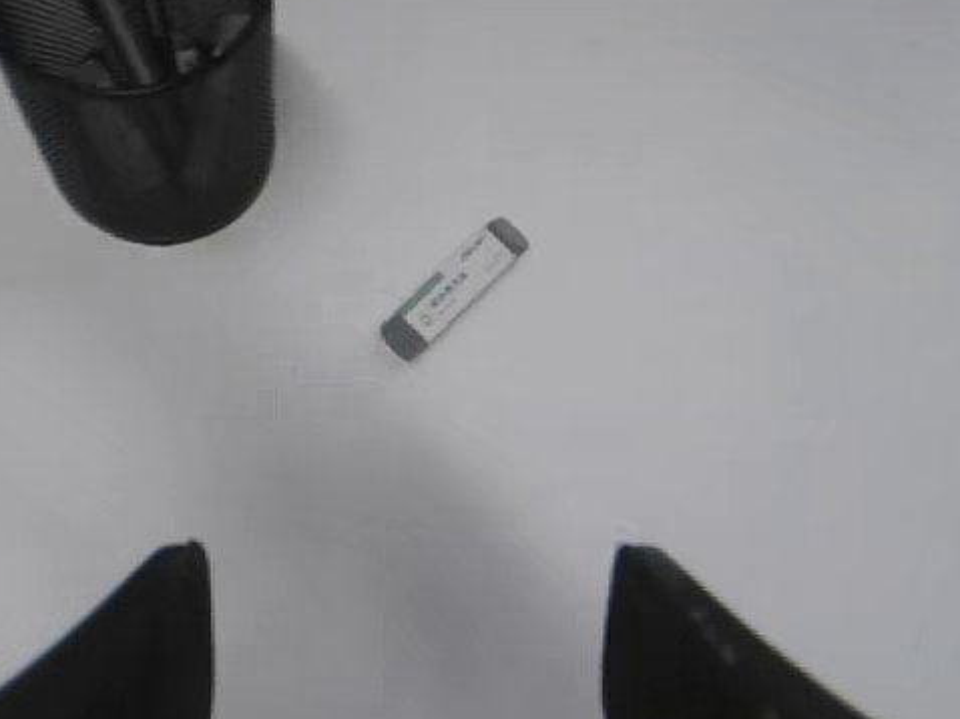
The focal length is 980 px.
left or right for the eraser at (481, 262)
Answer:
Right
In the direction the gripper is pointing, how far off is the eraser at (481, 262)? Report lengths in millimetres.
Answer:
208 millimetres
